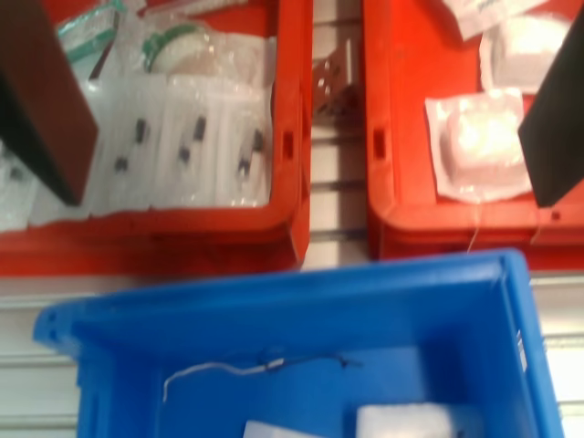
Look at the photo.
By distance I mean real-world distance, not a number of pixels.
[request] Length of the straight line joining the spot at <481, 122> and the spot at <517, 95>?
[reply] 5.4 cm.
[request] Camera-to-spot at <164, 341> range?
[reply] 31.3 cm.
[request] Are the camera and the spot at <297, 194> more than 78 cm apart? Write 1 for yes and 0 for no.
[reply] 0
